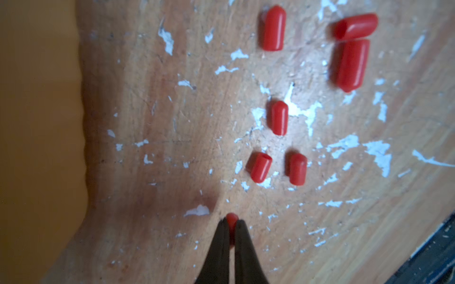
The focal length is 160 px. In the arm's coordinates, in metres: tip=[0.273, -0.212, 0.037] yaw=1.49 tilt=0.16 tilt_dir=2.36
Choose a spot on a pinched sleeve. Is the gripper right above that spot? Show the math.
Pinched sleeve: at (231, 218)
Spot straight below the gripper: (229, 223)
Gap right in the image ≈ 0.002 m
Gap up in the image ≈ 0.002 m
Image right, in the arm's axes = (cos(yaw), sin(yaw)) = (cos(1.49), sin(1.49)) = (0.081, 0.997)
Image up, in the arm's axes = (-sin(yaw), cos(yaw)) = (-0.997, 0.081)
Move = gap right × image right + gap up × image up = 0.002 × (0.081, 0.997) + 0.002 × (-0.997, 0.081) = (-0.002, 0.002) m
Goal = tip + move = (0.273, -0.212) + (-0.002, 0.002) = (0.271, -0.210) m
Distance to move = √((-0.002)² + 0.002²) = 0.003 m
Lined up (within 0.02 m)? 0.003 < 0.02, so yes
